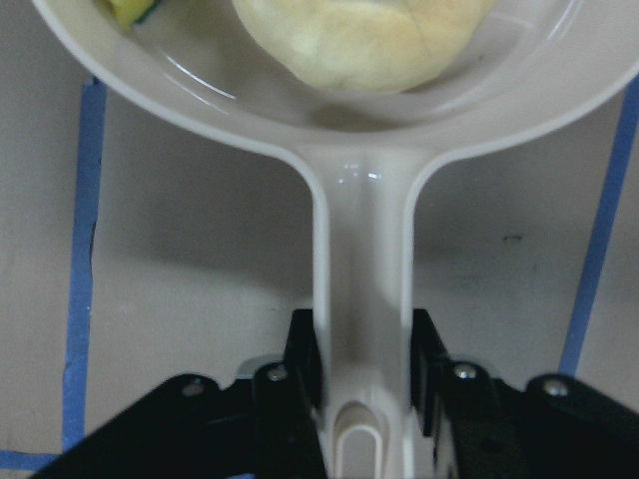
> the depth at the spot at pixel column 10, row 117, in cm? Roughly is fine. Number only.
19
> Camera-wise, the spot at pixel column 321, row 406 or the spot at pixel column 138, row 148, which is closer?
spot at pixel column 321, row 406
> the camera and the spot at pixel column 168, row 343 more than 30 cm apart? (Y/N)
N.
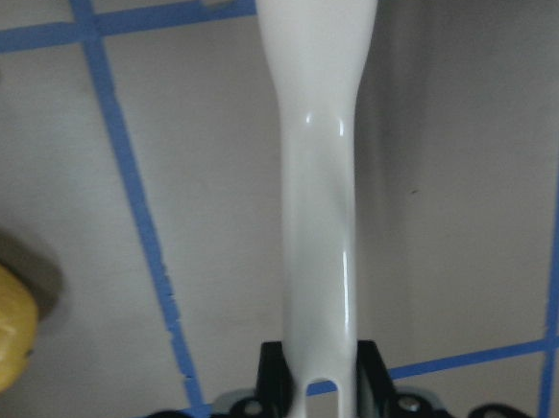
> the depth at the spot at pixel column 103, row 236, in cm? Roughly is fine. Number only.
24
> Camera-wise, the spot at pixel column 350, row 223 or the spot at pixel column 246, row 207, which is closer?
spot at pixel column 350, row 223
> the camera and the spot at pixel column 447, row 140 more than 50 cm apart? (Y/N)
N.
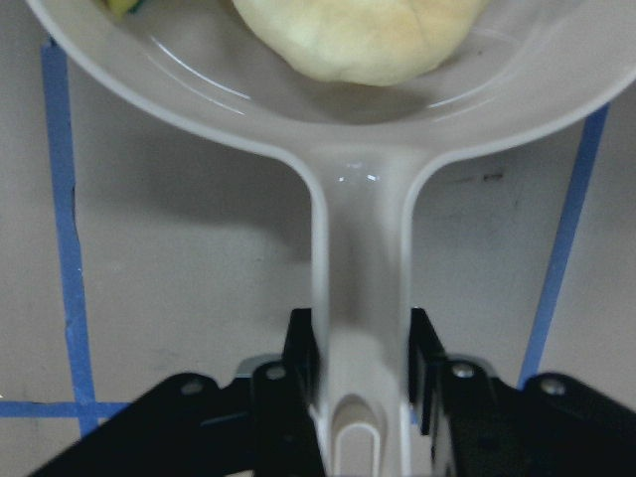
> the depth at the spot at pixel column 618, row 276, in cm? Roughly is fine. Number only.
24
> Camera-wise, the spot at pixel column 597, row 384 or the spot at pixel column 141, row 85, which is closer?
spot at pixel column 141, row 85
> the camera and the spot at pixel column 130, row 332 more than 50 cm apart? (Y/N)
N.
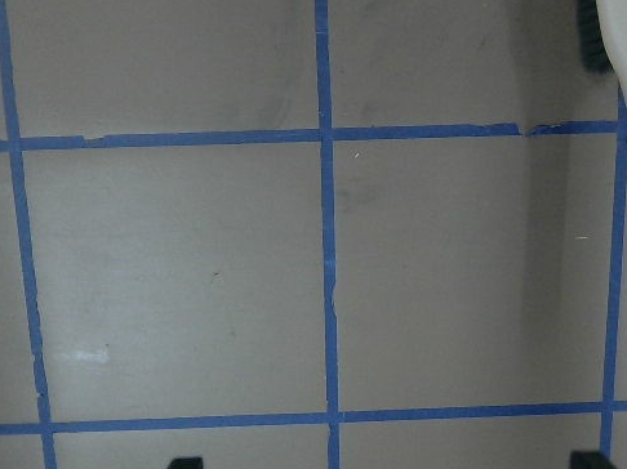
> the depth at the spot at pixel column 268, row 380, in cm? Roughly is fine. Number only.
51
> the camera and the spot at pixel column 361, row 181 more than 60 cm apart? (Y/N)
N.
